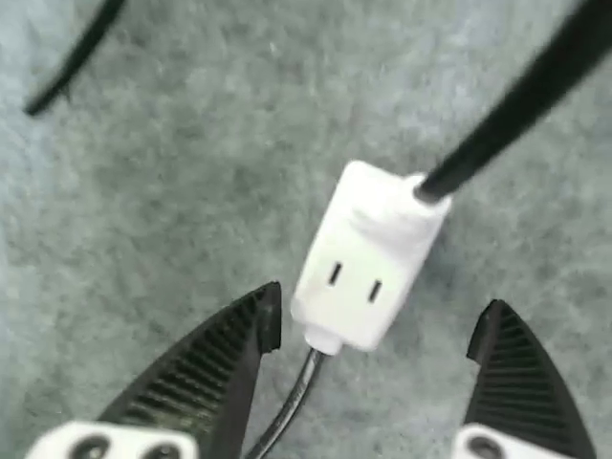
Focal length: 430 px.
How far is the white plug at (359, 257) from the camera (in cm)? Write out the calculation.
True span ≈ 3.1 cm
Opposite edges: (316, 236), (412, 283)
Apparent span = √((412 − 316)² + (283 − 236)²) = 107 px
Distance from the camera = focal length × true span / apparent span = 430 × 3.1 / 107 = 12.5 cm
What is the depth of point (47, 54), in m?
0.156
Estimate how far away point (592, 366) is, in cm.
14.2
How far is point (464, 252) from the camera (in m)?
0.149
